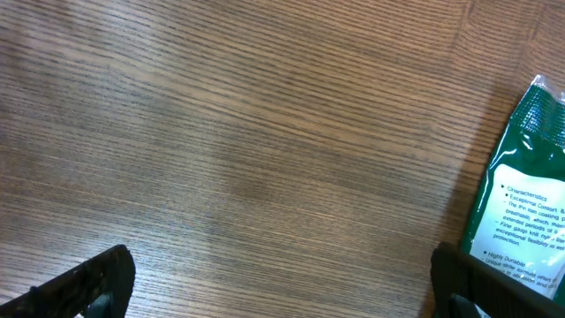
Tell me how far into the scene the green packet at (515, 233) sits, measured from the camera. [centimetres] Just the number.

15.7

Need the left-right offset of the green packet at (515, 233) wrt the fingertips. [centimetres] Just the number. Count left as positive.

-12.9

